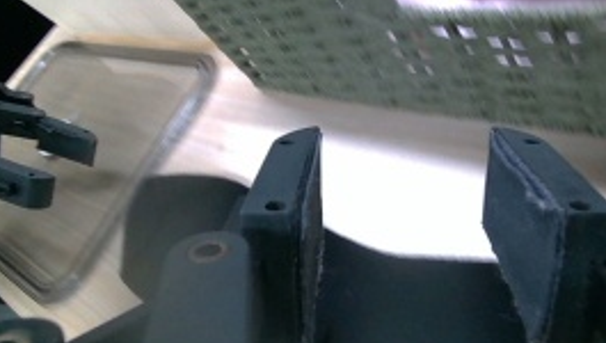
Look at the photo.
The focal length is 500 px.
**Question:** Estimate the distance between the camera and the spot at (392, 321). Use centimetres.
**Answer:** 20.5 centimeters.

**Question:** Compute the depth of the basket wall at (565, 35) in camera coordinates. Use centimetres.
**Answer:** 15.8 centimeters.

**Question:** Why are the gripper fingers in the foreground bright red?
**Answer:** They aren't red; the gripper fingers are a dark, blackish colour.

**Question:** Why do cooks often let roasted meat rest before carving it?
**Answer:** Resting helps the meat hold on to its juices when it is cut.

**Question:** Report the point-to-point distance between the spot at (392, 321) and the basket wall at (565, 35). Use centimetres.
**Answer:** 12.9 centimeters.

**Question:** Estimate the real-world distance between the point at (474, 296) and the point at (97, 213). Use centimetres.
**Answer:** 27.6 centimeters.

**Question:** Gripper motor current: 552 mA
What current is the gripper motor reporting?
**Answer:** The gripper motor is reporting 552 mA.

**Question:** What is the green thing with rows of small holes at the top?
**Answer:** A woven-style basket

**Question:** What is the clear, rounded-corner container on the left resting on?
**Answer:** A light wood-look surface

